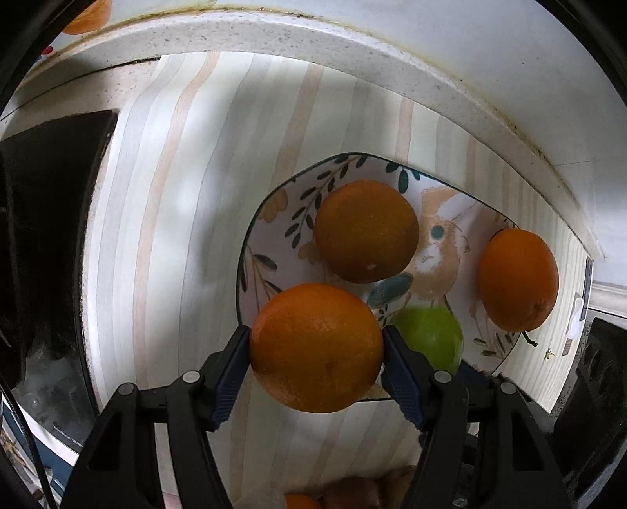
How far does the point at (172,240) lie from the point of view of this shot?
About 13.8 cm.
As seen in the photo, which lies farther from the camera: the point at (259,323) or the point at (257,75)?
The point at (257,75).
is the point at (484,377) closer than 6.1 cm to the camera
Nope.
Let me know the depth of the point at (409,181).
About 14.2 cm.
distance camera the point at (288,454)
About 17.1 cm.
